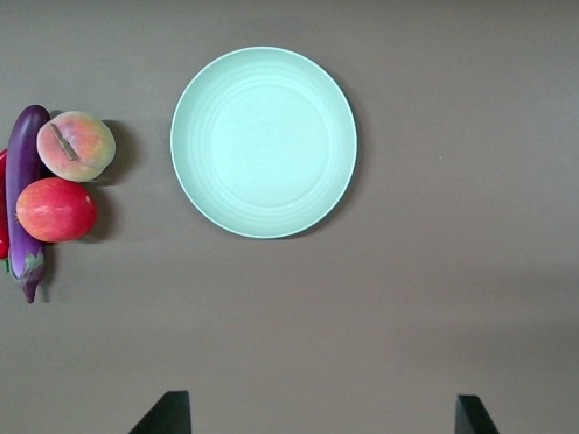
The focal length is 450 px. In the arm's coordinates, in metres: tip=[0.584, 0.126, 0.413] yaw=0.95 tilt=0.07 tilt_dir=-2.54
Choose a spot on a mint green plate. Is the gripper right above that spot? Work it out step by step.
Mint green plate: pixel (264, 142)
Spot straight below the gripper: (366, 256)
Offset right in the image ~ -0.126 m
Offset up in the image ~ 0.143 m
Image right, in the arm's axes = (cos(yaw), sin(yaw)) = (cos(0.95), sin(0.95)) = (0.582, 0.813)
Image up, in the arm's axes = (-sin(yaw), cos(yaw)) = (-0.813, 0.582)
Move = offset right * image right + offset up * image up = -0.126 * (0.582, 0.813) + 0.143 * (-0.813, 0.582) = (-0.190, -0.019) m
Target = tip + move = (0.584, 0.126) + (-0.190, -0.019) = (0.394, 0.107) m
Length of the move = sqrt((-0.190)**2 + (-0.019)**2) = 0.191 m
Lined up (within 0.02 m)? 0.191 >= 0.02, so no
